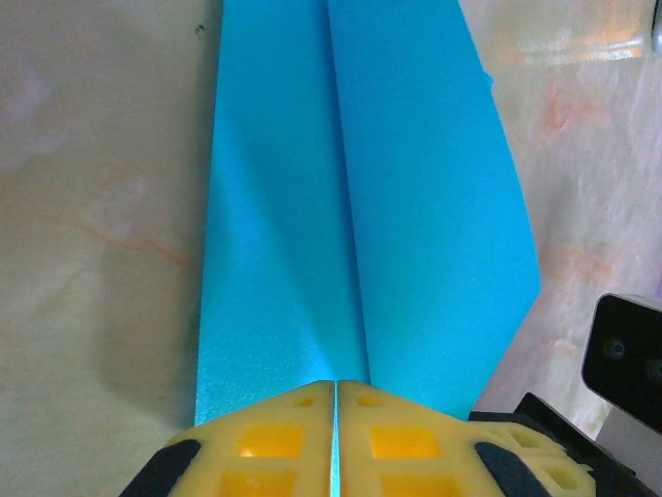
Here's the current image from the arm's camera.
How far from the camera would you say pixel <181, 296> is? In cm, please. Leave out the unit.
7.9
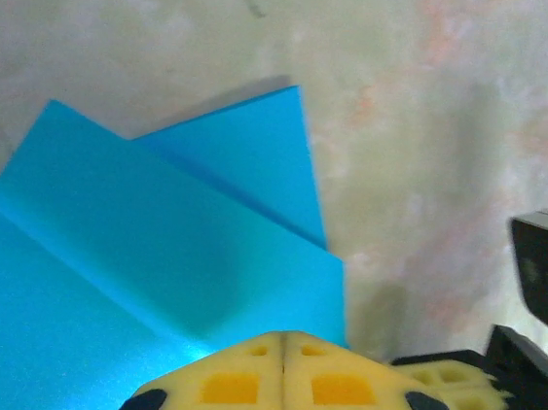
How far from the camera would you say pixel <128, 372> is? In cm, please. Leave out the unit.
9.3
